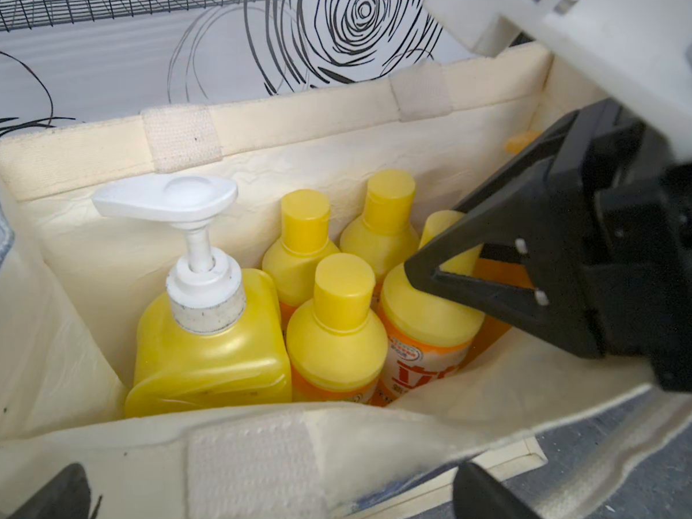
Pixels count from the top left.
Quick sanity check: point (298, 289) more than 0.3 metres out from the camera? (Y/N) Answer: N.
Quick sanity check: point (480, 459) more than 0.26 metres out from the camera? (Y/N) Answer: Y.
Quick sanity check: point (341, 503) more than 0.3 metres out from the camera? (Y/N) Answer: N.
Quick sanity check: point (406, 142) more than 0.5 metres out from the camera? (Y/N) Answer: N.
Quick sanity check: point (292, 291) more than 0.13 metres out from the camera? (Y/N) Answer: Y.
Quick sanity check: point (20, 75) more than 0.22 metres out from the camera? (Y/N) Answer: Y.
